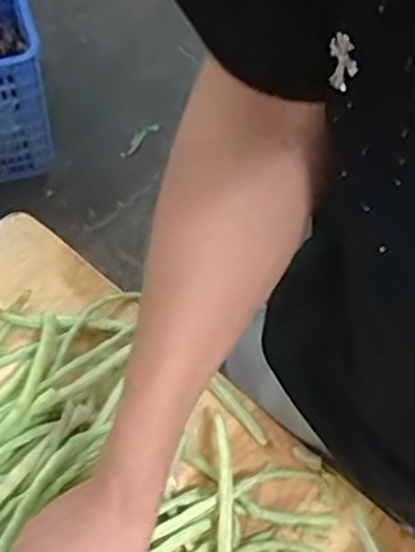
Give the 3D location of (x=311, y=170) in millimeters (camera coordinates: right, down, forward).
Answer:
(51, -52, 367)

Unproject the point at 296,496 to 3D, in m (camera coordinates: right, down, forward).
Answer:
(0.071, 0.181, 0.587)

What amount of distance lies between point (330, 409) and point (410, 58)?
25.3 centimetres

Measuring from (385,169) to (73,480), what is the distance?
333mm

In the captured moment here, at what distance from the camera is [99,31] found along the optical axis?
5.871ft

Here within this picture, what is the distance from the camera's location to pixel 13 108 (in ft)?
4.697

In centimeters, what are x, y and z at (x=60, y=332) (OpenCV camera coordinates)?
(-13.2, 5.1, 62.6)

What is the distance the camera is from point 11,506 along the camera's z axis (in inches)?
20.47

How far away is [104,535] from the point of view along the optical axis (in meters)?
0.399

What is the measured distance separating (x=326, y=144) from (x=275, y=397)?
1.020 ft

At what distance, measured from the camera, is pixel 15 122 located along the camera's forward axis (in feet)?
4.805

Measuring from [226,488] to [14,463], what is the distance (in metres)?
0.168

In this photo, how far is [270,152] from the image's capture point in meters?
0.362

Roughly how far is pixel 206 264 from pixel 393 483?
0.641 ft

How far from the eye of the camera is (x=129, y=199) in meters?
1.558

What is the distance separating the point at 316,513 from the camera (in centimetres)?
57.8

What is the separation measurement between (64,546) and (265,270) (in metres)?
0.201

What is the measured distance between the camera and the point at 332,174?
1.198 feet
